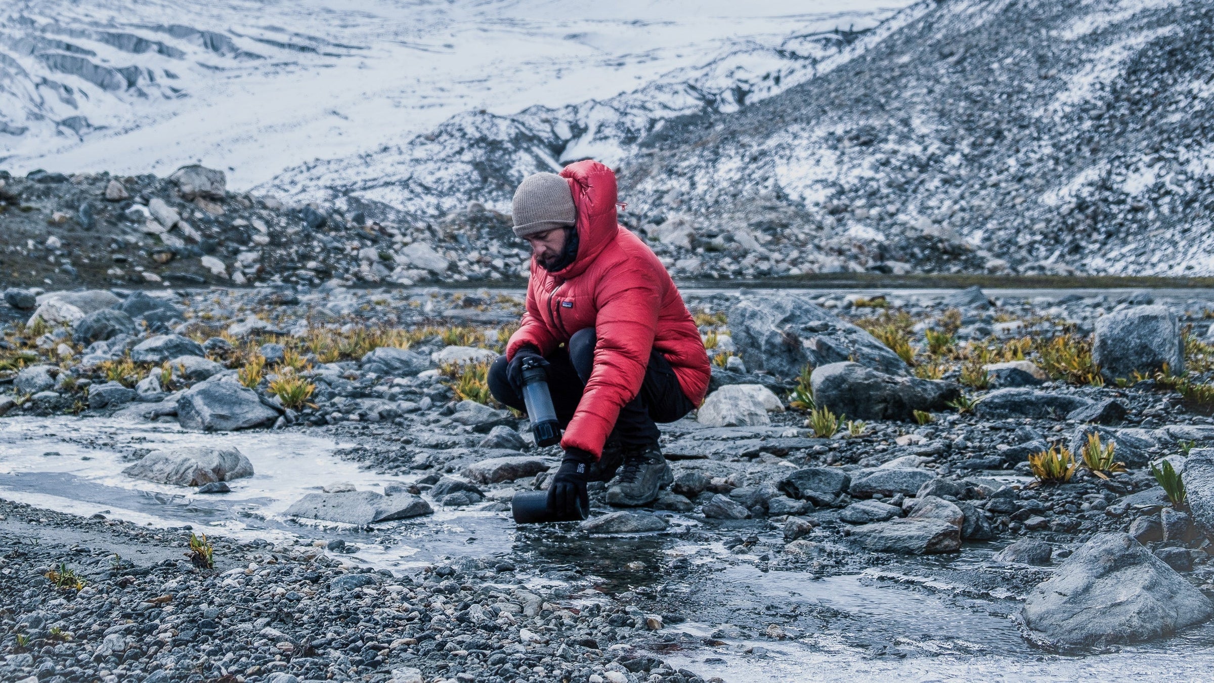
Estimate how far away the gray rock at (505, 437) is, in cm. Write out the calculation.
Endpoints: (479, 443), (527, 446)
Physical size ≈ 34.0 cm
Size in pixels = sqrt((527 - 479)^2 + (446 - 443)^2) = 48 px
Focal length ≈ 870 px
Distance = focal length * physical size / size in pixels = 870 * 34.0 / 48 = 616.2 cm
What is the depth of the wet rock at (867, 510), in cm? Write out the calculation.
Endpoints: (840, 516), (901, 508)
Physical size ≈ 30.2 cm
Size in pixels = sqrt((901 - 840)^2 + (516 - 508)^2) = 62 px
Distance = focal length * physical size / size in pixels = 870 * 30.2 / 62 = 423.8 cm
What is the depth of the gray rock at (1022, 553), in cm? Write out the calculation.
Endpoints: (994, 555), (1050, 560)
Physical size ≈ 23.4 cm
Size in pixels = sqrt((1050 - 994)^2 + (560 - 555)^2) = 56 px
Distance = focal length * physical size / size in pixels = 870 * 23.4 / 56 = 363.5 cm
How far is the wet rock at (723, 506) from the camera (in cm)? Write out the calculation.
Endpoints: (702, 506), (750, 513)
Physical size ≈ 24.9 cm
Size in pixels = sqrt((750 - 702)^2 + (513 - 506)^2) = 49 px
Distance = focal length * physical size / size in pixels = 870 * 24.9 / 49 = 442.1 cm
